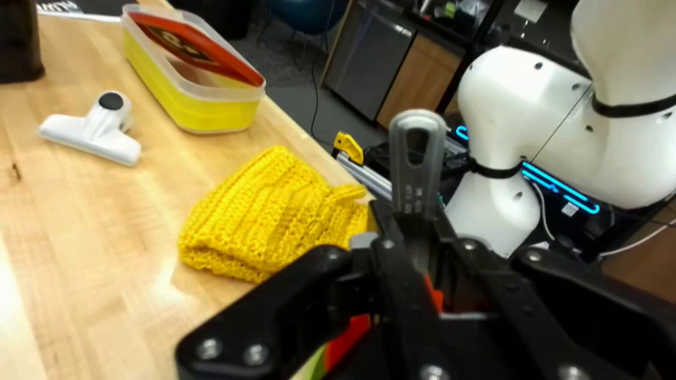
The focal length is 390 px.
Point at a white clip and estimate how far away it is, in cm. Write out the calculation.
Location: (95, 129)
Endpoints: (86, 152), (106, 91)
Apparent size = √((106 - 86)² + (152 - 91)²) = 64 px
Real size ≈ 6.7 cm
Depth = focal length × real size / apparent size = 390 × 6.7 / 64 = 40.8 cm
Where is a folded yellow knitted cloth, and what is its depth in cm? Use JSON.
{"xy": [274, 221], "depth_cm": 34.3}
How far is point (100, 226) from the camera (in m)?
0.33
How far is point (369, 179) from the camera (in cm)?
83.6
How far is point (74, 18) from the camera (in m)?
0.59
